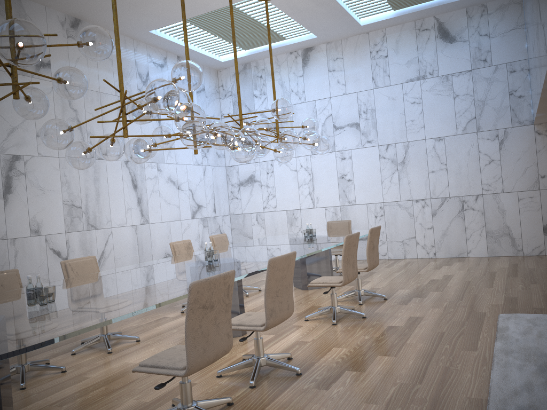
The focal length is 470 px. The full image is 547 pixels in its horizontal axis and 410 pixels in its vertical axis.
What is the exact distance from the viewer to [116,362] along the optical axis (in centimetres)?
466

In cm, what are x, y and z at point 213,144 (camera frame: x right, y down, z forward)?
(-59, -60, 471)

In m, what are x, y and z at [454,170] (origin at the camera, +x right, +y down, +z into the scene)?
(3.71, -0.72, 9.68)

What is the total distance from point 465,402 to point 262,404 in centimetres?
137

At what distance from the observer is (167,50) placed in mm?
10412

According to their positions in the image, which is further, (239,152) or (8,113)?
(8,113)

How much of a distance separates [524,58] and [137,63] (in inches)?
298

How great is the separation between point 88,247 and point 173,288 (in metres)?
5.16

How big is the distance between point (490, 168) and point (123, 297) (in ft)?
26.7

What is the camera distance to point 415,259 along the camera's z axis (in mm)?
9961

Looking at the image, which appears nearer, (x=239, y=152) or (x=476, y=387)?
(x=476, y=387)

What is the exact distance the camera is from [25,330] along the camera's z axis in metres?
2.61

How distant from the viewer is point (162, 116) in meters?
10.2

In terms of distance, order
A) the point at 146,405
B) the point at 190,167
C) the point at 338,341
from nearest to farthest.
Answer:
1. the point at 146,405
2. the point at 338,341
3. the point at 190,167

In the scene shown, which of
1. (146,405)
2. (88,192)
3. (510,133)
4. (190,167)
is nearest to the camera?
(146,405)

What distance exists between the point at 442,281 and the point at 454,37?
17.1ft

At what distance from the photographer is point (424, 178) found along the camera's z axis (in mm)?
9957

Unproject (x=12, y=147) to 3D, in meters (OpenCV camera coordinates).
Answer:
(-3.92, -0.87, 7.09)

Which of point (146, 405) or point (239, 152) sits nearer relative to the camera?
point (146, 405)

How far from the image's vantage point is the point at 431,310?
5579mm

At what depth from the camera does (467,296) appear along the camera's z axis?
619 cm

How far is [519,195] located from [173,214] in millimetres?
7019

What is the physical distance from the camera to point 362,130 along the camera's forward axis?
10533 millimetres
